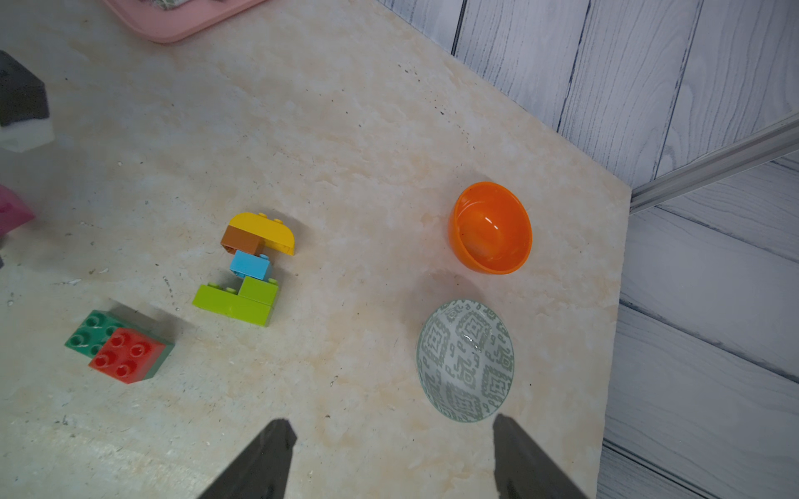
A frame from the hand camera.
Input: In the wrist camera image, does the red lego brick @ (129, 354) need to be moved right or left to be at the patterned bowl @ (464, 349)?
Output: right
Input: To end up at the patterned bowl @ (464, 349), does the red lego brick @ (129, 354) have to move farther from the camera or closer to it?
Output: farther
